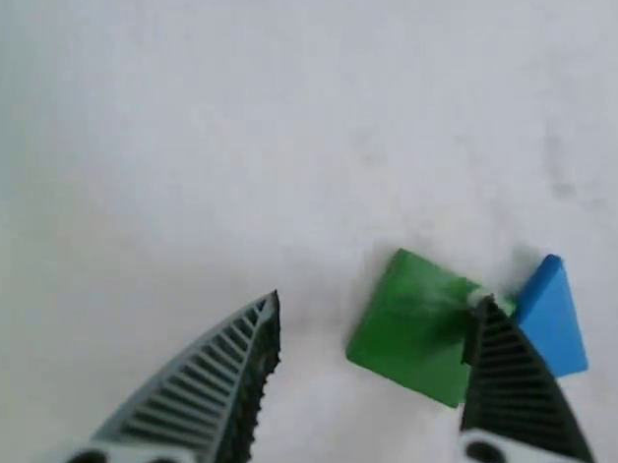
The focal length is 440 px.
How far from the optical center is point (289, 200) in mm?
128

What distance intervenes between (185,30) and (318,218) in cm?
6.5

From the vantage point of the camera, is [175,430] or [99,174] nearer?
[175,430]

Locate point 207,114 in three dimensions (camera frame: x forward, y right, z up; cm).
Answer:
(12.8, -2.9, 3.4)

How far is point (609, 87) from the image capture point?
0.121 m

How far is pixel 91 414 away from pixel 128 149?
0.270 ft

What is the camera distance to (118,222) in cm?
13.2

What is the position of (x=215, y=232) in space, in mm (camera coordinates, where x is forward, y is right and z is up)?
(131, -28, 0)

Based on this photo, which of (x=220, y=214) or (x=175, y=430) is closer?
(x=175, y=430)

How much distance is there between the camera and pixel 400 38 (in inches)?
4.84

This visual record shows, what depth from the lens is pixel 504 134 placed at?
0.123 m

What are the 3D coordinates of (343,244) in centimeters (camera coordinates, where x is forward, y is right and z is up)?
(12.9, 1.0, -0.4)

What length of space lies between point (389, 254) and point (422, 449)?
0.197ft

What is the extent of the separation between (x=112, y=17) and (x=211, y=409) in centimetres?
11.1

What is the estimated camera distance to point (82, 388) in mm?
138

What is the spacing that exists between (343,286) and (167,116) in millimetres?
71

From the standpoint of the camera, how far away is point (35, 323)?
136 millimetres

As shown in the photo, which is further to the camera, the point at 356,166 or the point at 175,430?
the point at 356,166

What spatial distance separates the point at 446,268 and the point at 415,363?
28mm

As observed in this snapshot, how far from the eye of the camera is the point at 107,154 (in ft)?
0.428

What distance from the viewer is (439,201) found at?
4.96 inches
